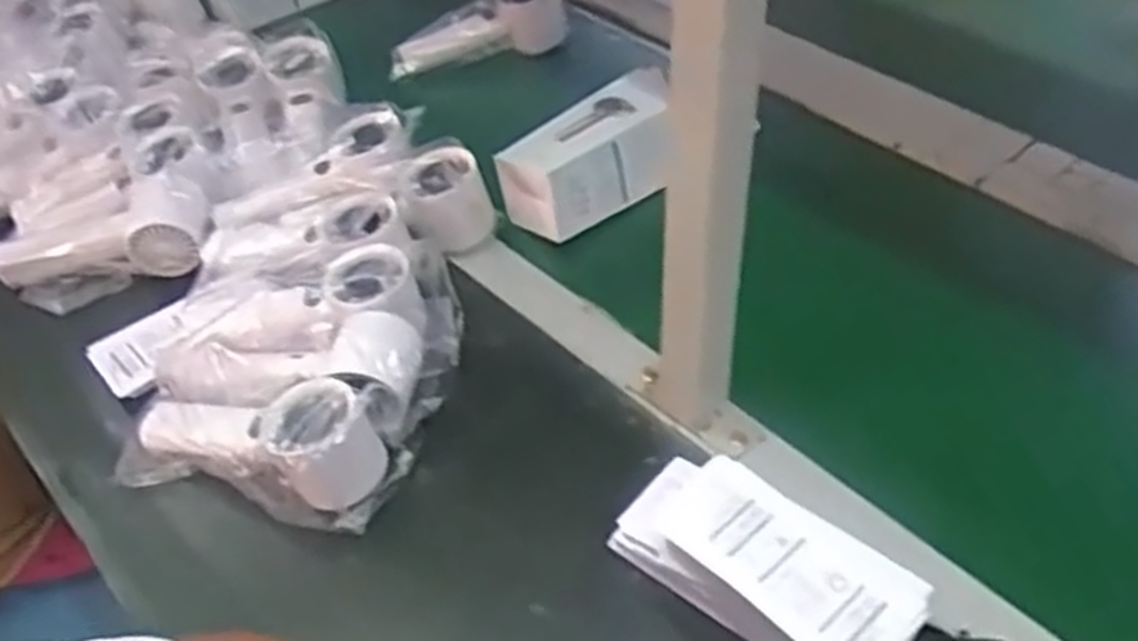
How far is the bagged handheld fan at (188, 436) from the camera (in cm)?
59.8
